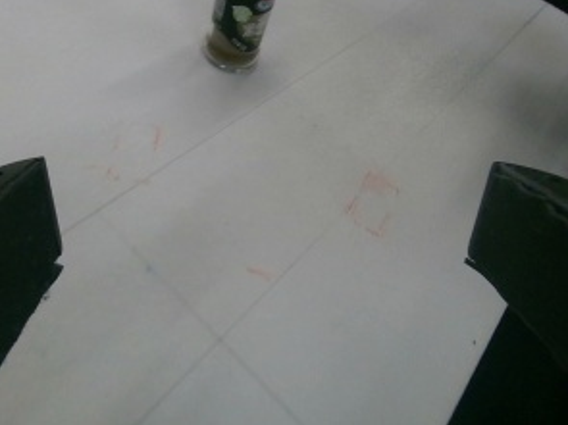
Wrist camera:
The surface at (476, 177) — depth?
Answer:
approximately 322 millimeters
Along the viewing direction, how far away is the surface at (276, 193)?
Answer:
approximately 255 millimeters
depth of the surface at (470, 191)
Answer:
approximately 313 millimeters
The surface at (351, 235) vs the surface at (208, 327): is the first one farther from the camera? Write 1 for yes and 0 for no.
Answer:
1
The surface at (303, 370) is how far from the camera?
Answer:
approximately 204 millimeters
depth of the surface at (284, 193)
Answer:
approximately 256 millimeters
